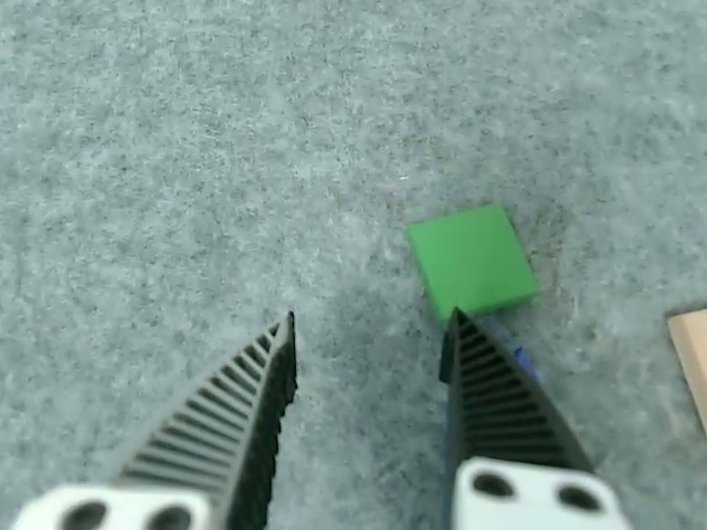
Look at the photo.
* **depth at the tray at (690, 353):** 16.2 centimetres.
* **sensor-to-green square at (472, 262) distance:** 16.5 centimetres.
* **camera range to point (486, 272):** 16.4 centimetres.
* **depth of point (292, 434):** 16.2 centimetres.
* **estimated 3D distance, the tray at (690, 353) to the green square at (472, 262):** 7.6 centimetres.
